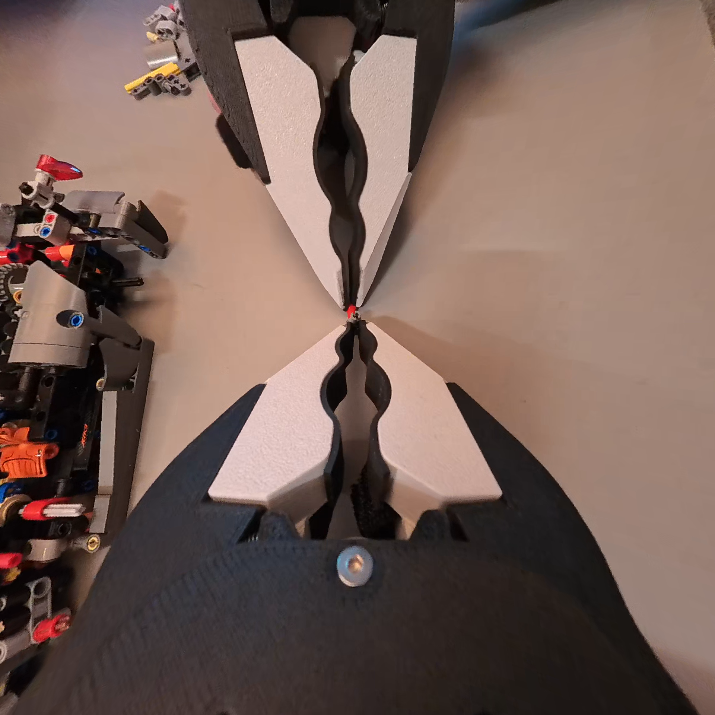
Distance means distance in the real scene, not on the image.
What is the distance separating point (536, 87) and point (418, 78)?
0.131m

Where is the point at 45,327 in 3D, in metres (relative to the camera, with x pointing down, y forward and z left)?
(-0.013, 0.126, 0.130)

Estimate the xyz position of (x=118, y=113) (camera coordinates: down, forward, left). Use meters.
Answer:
(-0.178, 0.219, 0.174)

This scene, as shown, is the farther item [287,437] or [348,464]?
[348,464]

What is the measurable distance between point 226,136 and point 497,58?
18.9cm

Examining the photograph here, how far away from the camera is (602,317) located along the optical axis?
14.8 centimetres

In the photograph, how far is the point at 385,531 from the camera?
0.442 feet

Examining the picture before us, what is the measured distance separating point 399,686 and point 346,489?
106 mm

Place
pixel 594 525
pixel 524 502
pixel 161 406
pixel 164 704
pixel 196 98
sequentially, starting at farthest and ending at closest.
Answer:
pixel 196 98 > pixel 161 406 > pixel 594 525 > pixel 524 502 > pixel 164 704

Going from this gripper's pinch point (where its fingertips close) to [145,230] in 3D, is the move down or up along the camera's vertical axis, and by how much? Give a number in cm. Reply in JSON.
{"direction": "up", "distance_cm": 5.5}

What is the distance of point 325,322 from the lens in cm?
16.3

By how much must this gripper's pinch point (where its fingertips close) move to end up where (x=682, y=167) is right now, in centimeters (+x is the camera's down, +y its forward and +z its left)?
(-8.7, 1.1, -17.6)

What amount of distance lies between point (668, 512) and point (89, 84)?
44.6 cm

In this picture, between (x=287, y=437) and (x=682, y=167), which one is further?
(x=682, y=167)

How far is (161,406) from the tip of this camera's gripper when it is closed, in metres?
0.113

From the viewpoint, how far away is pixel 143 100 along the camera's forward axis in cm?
22.0

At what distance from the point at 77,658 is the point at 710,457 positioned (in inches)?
8.25

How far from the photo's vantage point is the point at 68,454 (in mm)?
148

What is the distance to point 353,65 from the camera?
0.107 metres

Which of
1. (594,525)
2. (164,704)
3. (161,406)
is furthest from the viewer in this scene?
(161,406)

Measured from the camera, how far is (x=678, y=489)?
0.127 m

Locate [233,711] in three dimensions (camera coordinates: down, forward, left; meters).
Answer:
(0.043, 0.036, 0.015)

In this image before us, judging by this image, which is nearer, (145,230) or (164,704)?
(164,704)

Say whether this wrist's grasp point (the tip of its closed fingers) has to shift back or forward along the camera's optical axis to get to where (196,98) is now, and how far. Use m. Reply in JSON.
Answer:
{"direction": "forward", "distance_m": 0.063}

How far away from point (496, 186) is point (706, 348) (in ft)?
0.425

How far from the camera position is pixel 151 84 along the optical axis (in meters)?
0.214

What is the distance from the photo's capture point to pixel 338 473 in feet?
0.245
